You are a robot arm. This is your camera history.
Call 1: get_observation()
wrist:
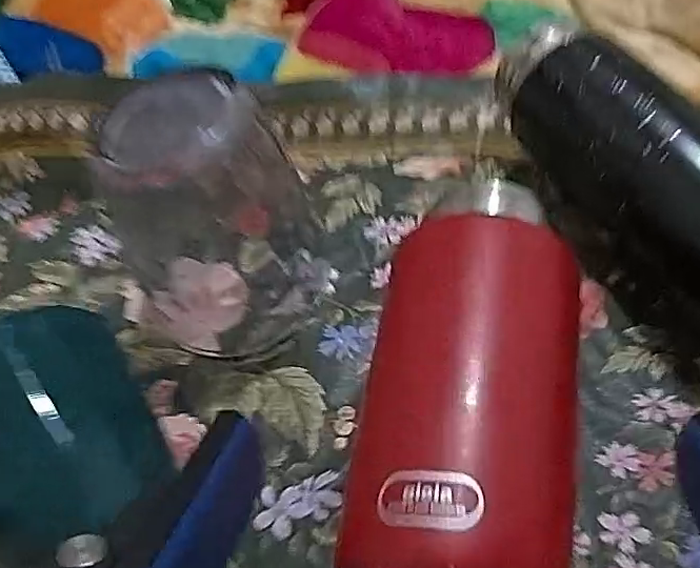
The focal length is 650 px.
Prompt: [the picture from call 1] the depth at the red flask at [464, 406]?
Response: About 0.148 m.

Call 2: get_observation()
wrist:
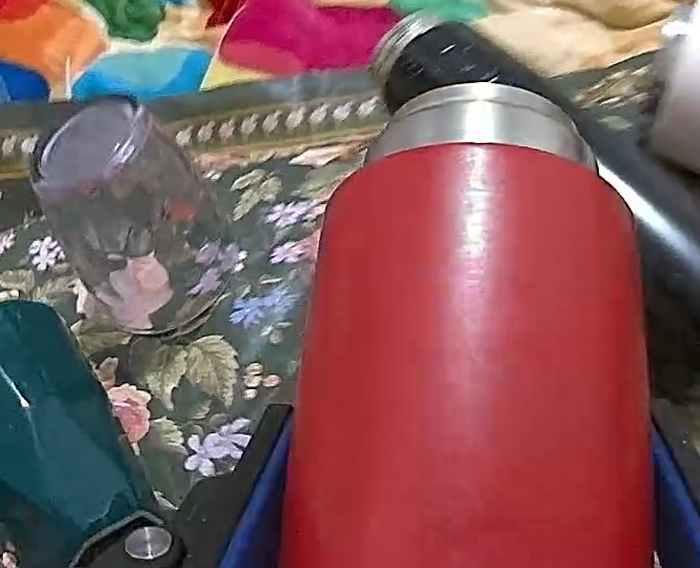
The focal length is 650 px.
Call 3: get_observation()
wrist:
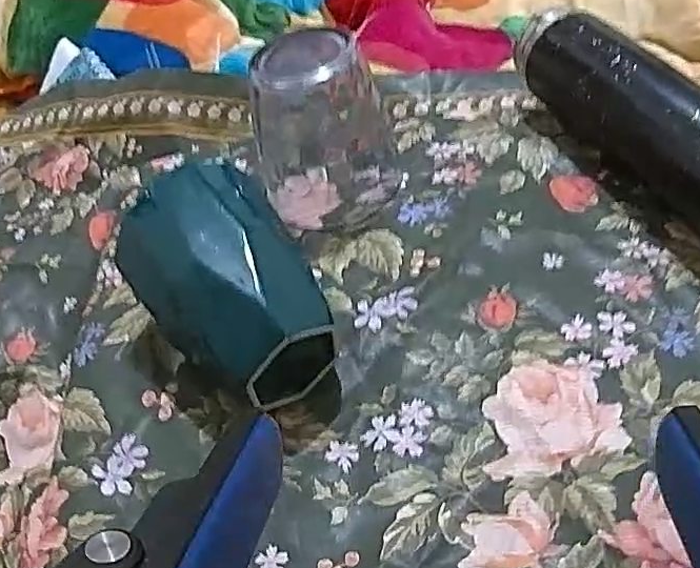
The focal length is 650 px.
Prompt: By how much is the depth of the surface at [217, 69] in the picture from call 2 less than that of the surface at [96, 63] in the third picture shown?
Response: 0.076 m.

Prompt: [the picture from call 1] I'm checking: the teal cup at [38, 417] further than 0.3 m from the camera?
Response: No.

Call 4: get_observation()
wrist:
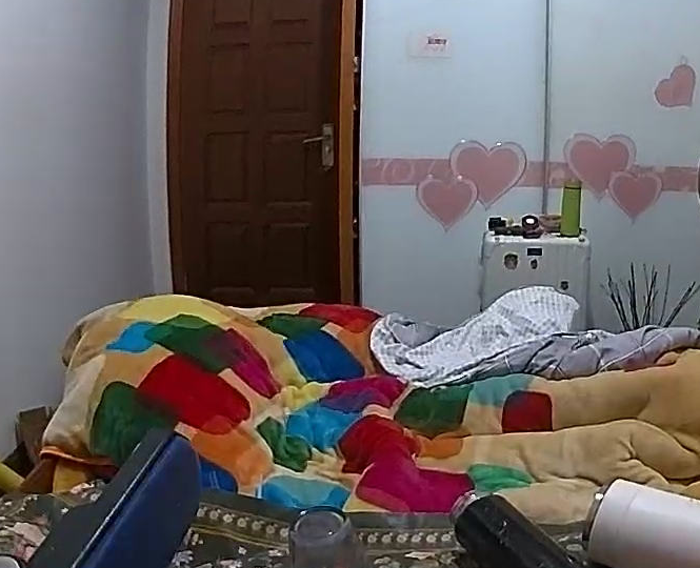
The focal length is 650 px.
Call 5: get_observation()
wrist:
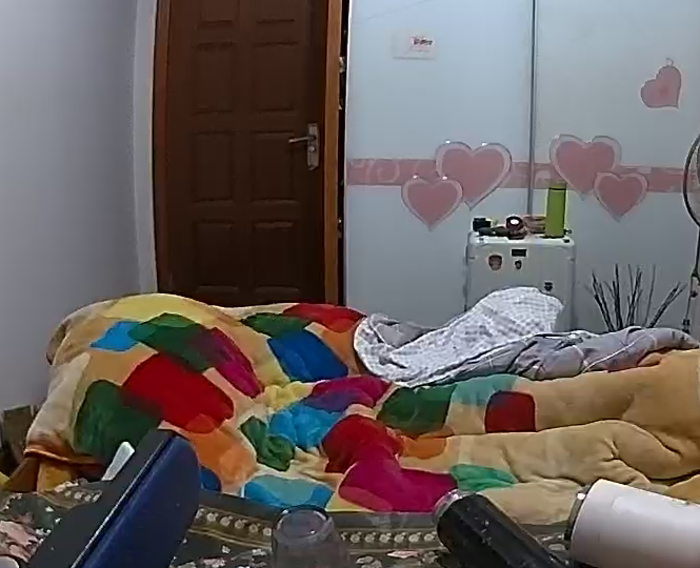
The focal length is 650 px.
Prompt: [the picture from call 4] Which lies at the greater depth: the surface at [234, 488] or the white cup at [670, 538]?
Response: The surface at [234, 488].

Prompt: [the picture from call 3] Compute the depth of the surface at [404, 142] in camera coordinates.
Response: About 0.355 m.

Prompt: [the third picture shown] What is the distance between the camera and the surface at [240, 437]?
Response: About 0.110 m.

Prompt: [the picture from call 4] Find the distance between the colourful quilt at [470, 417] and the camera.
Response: About 1.003 m.

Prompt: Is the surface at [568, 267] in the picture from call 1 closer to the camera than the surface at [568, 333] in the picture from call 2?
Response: No.

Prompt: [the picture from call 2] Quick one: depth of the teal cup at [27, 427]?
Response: About 0.184 m.

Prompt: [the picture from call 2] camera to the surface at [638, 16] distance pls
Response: About 0.506 m.

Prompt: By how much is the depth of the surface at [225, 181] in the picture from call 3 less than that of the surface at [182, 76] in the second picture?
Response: 0.243 m.

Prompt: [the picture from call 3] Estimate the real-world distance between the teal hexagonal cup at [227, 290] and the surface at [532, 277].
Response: About 0.136 m.

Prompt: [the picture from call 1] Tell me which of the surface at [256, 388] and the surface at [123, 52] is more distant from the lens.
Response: The surface at [123, 52].

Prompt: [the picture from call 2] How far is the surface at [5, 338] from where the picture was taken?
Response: About 0.197 m.

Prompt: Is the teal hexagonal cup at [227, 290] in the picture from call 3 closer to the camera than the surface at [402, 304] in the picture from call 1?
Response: No.

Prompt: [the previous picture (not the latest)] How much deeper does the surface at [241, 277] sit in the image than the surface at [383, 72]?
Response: About 0.818 m.

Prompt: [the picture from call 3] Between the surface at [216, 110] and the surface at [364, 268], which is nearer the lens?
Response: The surface at [364, 268].

